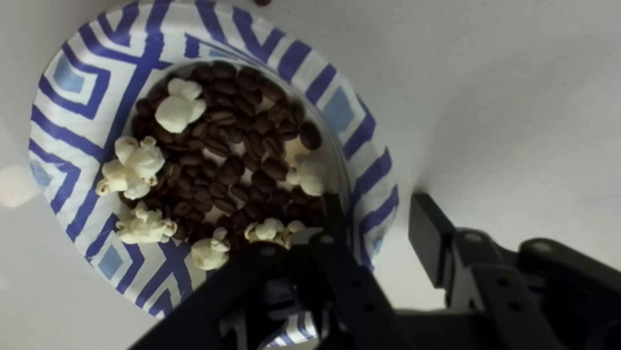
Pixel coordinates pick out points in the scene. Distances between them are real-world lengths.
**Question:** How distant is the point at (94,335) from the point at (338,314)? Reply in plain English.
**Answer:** The distance from the point at (338,314) to the point at (94,335) is 265 millimetres.

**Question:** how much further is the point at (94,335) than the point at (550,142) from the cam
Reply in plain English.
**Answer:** Compared with the point at (550,142), the point at (94,335) is farther from the lens by 138 millimetres.

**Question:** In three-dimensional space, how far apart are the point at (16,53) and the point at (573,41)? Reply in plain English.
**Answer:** The distance separating the point at (16,53) and the point at (573,41) is roughly 232 millimetres.

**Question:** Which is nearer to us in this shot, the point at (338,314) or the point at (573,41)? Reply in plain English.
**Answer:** Comparing the point at (338,314) with the point at (573,41), the nearer to the camera is the point at (338,314).

